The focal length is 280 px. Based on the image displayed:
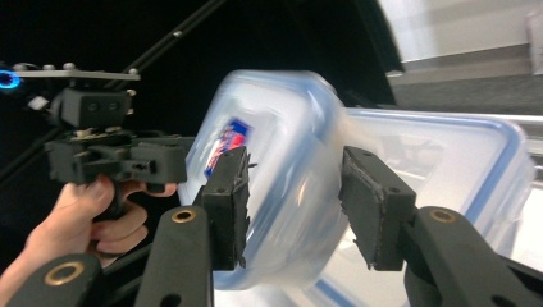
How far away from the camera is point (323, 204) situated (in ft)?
0.39

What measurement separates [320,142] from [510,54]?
5.710ft

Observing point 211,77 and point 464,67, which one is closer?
point 211,77

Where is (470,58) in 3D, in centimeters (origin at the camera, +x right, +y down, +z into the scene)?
(106.8, -50.9, 147.7)

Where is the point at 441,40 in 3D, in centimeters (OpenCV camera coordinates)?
(94.5, -62.8, 153.4)

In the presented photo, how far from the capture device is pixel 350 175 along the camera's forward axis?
0.10 m

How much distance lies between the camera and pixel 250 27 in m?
1.16

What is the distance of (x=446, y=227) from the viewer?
0.209 feet

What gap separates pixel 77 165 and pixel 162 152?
6.9cm

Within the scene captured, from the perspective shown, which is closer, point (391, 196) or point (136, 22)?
point (391, 196)

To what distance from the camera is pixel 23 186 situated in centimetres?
90.7

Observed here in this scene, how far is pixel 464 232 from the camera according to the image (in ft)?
0.20

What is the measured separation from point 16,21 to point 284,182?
104.9 cm

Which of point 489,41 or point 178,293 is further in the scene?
point 489,41

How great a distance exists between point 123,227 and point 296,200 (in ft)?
0.63

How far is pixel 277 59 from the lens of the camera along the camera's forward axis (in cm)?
120.9

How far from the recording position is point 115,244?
24.4cm
